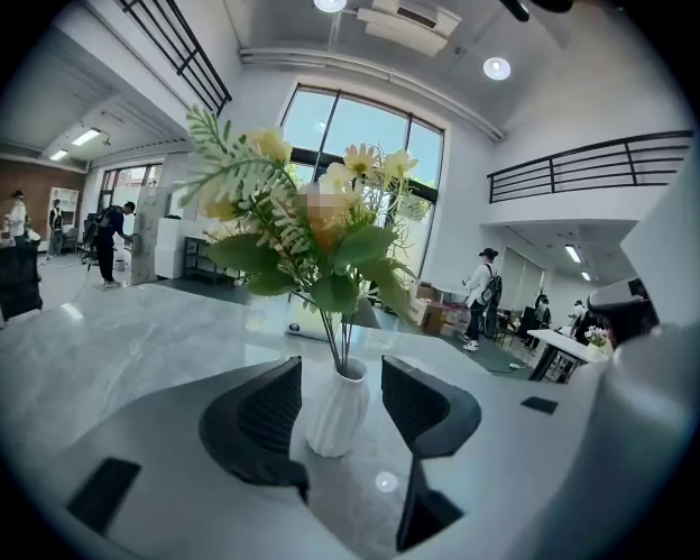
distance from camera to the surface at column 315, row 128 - 2.7 m
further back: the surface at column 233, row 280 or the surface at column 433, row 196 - the surface at column 433, row 196
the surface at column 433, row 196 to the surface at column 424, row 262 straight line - 1.5 m
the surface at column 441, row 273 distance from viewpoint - 3.4 m
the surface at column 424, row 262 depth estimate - 3.6 m
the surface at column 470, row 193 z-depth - 3.2 m
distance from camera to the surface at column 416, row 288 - 3.0 m
